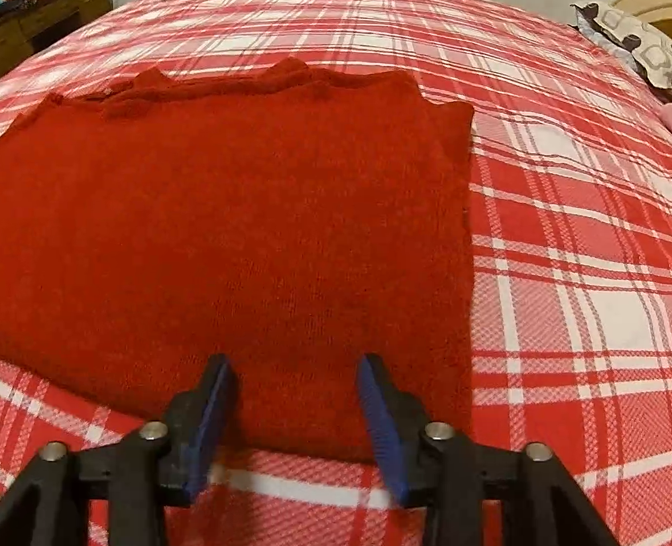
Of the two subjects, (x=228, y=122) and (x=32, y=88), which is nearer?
(x=228, y=122)

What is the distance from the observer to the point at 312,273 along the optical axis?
13.9cm

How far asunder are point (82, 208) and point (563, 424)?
262 millimetres

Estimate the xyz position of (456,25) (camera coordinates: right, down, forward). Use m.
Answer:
(0.214, -0.404, 0.448)

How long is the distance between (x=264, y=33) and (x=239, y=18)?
0.13m

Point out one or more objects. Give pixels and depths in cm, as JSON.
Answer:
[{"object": "sweater", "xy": [204, 234], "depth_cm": 14.8}]

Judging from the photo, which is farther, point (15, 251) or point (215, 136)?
point (215, 136)

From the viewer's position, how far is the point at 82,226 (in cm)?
14.9

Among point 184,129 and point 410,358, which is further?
point 184,129

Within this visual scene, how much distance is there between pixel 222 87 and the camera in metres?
0.23

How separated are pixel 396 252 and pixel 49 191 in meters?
0.21

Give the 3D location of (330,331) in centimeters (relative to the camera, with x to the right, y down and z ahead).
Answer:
(-0.2, 2.1, 12.7)

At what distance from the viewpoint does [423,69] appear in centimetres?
29.4

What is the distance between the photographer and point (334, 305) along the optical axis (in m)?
0.13

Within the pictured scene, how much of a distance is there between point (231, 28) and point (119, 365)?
47.2cm

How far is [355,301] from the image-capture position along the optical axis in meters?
0.13

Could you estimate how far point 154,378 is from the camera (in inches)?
4.44

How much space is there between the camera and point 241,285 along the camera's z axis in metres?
0.14
